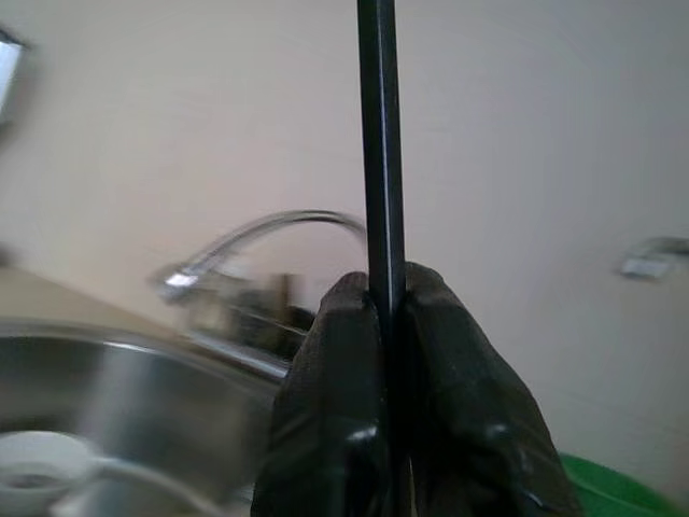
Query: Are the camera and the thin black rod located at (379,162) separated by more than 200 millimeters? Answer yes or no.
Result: no
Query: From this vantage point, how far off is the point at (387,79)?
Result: The point at (387,79) sits about 87 millimeters away.
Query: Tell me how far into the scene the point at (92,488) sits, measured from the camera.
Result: About 527 millimeters.
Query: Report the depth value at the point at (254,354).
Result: Its depth is about 628 millimeters.
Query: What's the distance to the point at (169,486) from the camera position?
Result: That's 568 millimeters.
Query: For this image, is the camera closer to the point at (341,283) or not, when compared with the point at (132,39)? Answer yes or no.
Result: yes
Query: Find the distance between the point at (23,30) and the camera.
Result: Maybe 901 millimeters.
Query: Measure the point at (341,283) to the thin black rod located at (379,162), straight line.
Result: That's roughly 26 millimeters.
